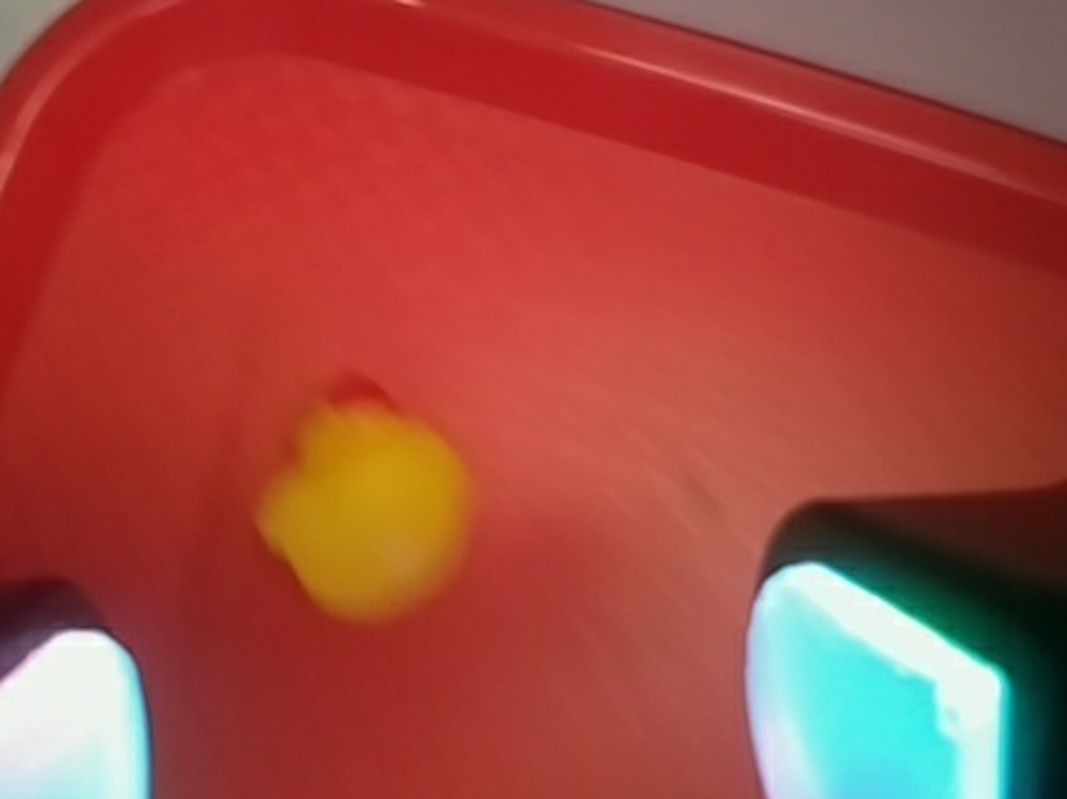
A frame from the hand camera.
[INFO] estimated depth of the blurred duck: 12.9 cm.
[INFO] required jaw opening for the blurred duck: 3.3 cm.
